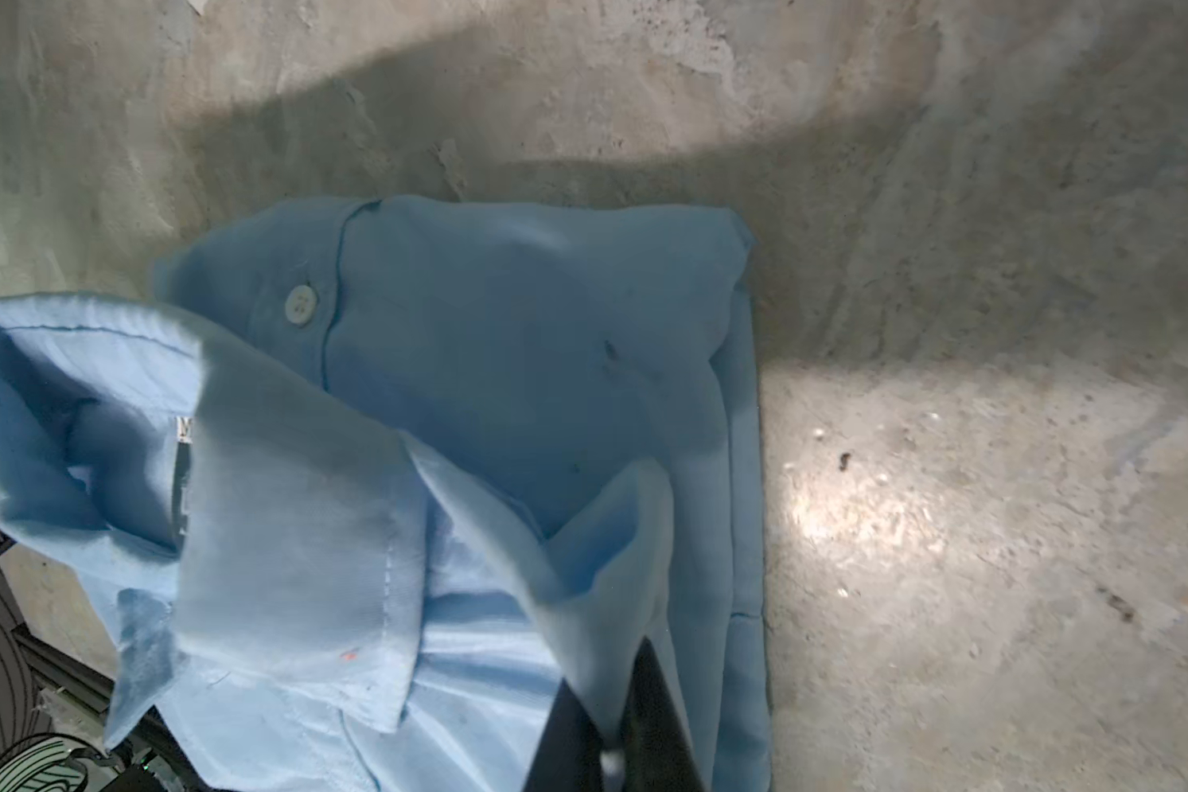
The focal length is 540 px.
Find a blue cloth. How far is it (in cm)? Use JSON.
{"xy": [361, 669], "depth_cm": 12.6}
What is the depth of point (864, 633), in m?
0.142
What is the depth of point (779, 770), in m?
0.168
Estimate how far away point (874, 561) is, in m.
0.135
